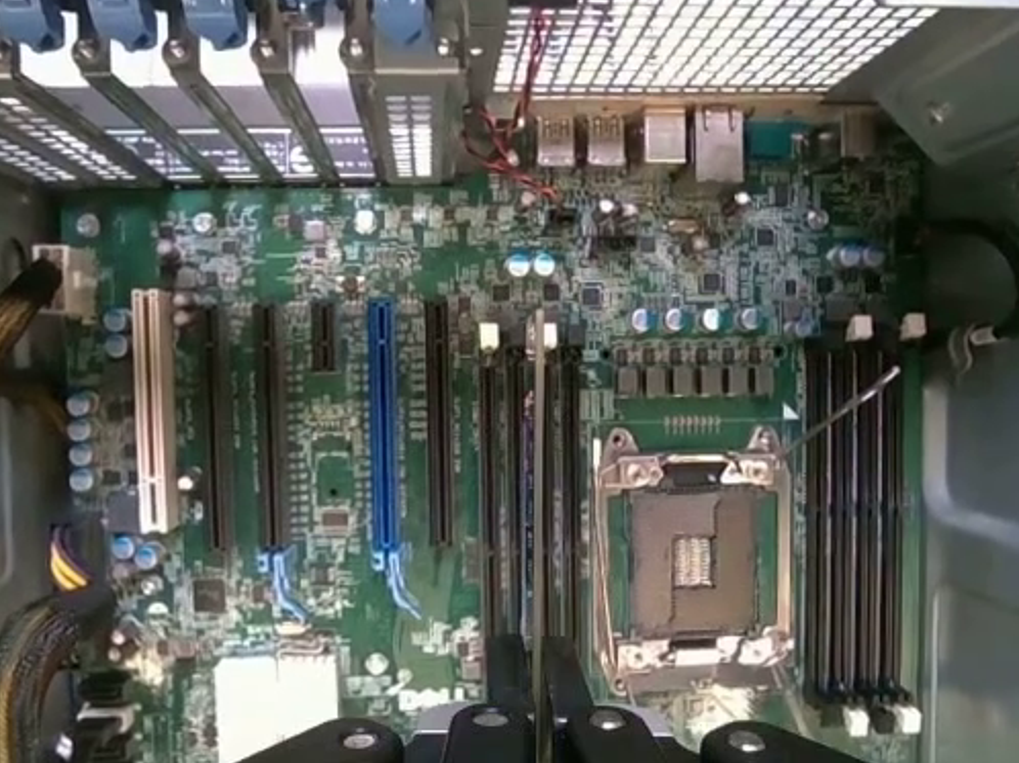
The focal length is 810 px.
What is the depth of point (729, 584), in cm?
30.7
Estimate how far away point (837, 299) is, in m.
0.305
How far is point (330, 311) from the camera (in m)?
0.288
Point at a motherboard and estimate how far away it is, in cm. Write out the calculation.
Pixel: (381, 422)
Edges: (71, 471), (918, 444)
Size in pixels = √((918 - 71)² + (471 - 444)²) = 847 px
Actual size ≈ 31.7 cm
Distance from the camera = focal length · actual size / size in pixels = 810 · 31.7 / 847 = 30.3 cm
